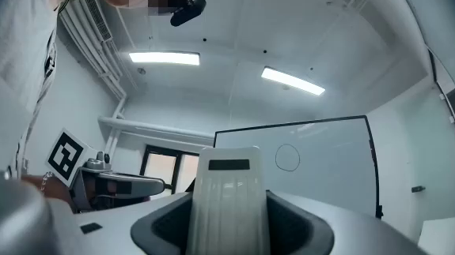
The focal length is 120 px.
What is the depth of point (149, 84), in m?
2.616
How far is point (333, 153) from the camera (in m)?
0.568
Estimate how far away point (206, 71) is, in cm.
221.1
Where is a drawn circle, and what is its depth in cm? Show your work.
Position in the image: (286, 155)
Opposite edges: (275, 157), (299, 157)
Size in pixels = 299 - 275 = 24 px
True size: about 15.1 cm
Distance = focal length * true size / size in pixels = 120 * 15.1 / 24 = 75.5 cm
